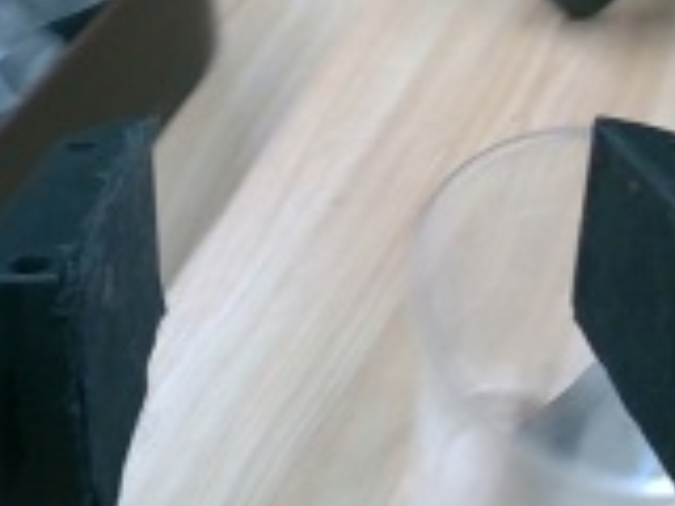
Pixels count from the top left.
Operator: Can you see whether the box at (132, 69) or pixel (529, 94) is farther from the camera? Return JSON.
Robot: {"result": "pixel (529, 94)"}
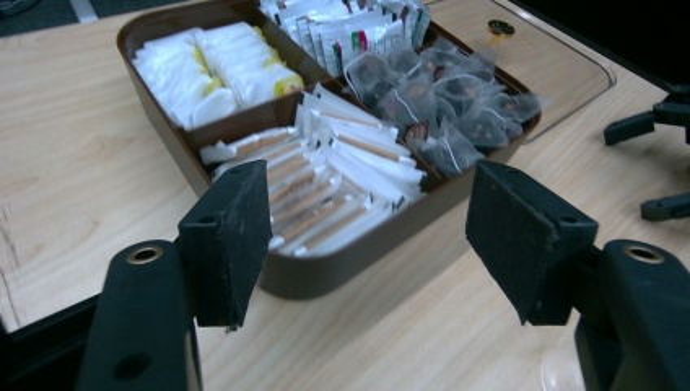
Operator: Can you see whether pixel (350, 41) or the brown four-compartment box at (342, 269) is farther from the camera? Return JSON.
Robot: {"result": "pixel (350, 41)"}
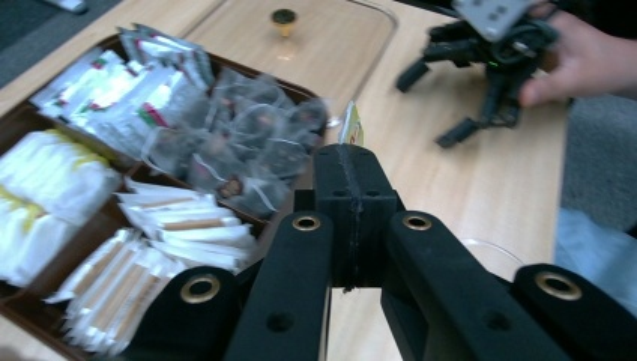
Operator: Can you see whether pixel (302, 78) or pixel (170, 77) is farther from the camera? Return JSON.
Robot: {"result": "pixel (302, 78)"}
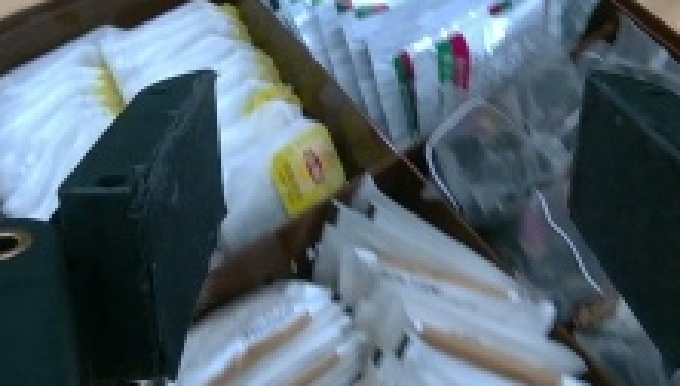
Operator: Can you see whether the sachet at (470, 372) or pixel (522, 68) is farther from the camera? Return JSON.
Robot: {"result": "pixel (522, 68)"}
